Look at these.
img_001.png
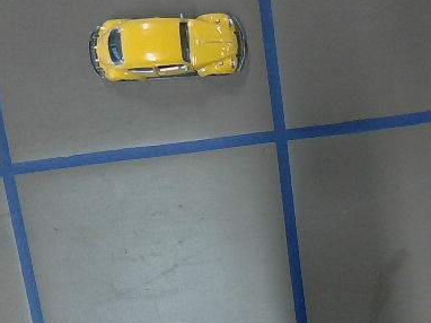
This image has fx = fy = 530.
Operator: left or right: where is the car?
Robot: left
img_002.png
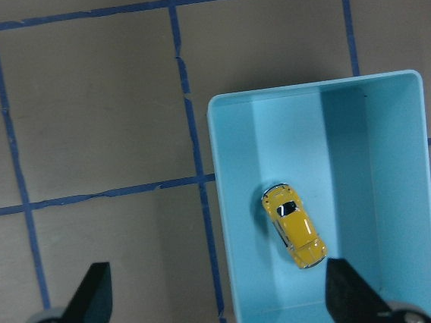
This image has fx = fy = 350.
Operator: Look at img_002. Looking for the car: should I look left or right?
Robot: right
